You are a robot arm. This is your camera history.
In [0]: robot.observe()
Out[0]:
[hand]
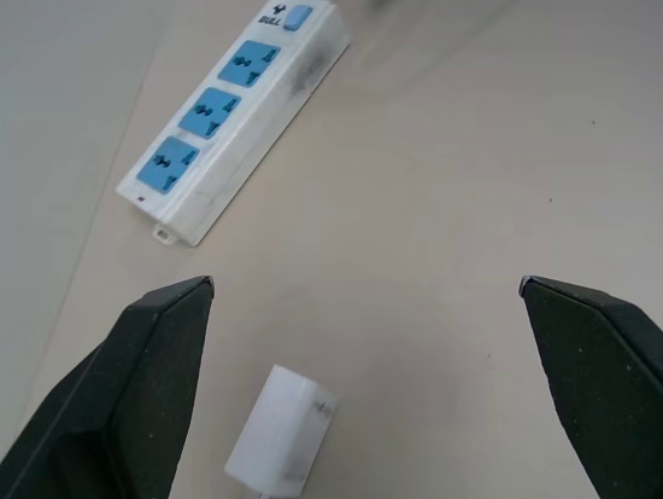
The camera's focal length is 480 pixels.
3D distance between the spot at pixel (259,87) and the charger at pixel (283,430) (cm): 19.0
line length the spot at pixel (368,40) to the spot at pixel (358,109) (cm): 5.4
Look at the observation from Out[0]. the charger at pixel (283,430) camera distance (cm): 18.8
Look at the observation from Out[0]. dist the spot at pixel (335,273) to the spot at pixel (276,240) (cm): 4.3
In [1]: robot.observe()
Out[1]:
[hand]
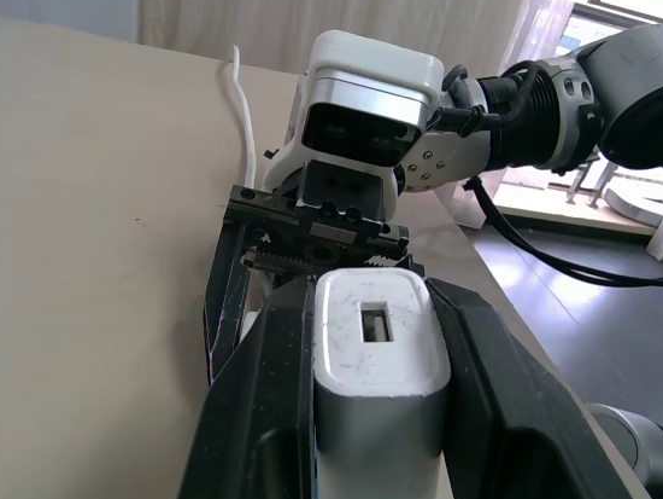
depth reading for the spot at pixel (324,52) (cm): 15.8
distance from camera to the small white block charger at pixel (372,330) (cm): 8.6
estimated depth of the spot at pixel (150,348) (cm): 19.6
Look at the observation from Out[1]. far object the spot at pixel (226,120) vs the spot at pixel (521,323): spot at pixel (226,120)
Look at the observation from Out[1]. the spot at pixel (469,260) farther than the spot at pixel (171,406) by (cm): 15.2
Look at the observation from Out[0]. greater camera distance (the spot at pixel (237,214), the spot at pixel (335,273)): spot at pixel (237,214)
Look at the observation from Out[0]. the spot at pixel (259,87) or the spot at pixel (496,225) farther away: spot at pixel (259,87)
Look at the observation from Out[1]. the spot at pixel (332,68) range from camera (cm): 15.9
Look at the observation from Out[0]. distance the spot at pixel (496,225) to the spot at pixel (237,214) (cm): 14.6
